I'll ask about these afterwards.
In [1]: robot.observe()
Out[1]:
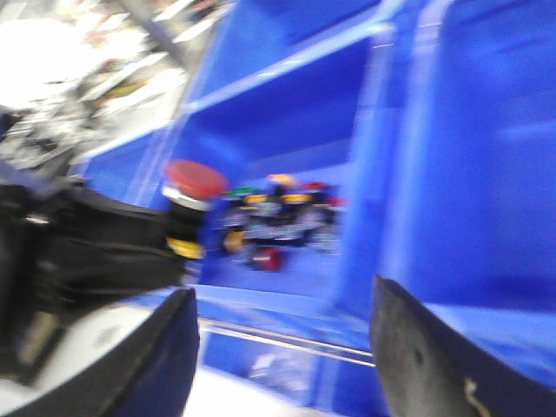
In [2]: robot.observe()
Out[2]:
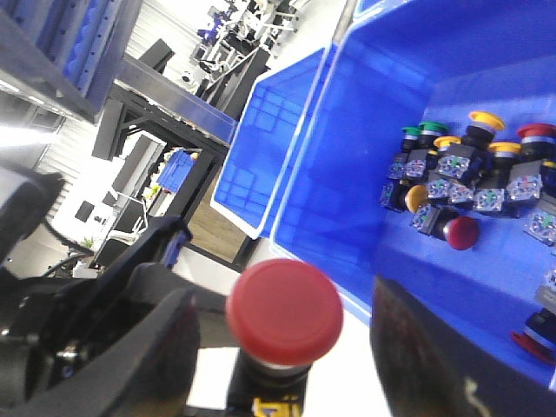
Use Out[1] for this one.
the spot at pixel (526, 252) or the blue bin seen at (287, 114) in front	The spot at pixel (526, 252)
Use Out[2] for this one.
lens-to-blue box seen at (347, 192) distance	61 cm
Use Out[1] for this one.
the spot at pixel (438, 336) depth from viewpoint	8 cm
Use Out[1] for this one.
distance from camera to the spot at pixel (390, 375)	11 cm
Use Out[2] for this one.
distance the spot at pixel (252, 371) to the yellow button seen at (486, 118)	41 cm
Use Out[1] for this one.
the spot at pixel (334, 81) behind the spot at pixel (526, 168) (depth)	10 cm
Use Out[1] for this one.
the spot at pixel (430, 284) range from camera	33 cm
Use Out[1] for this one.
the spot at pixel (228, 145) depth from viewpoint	76 cm
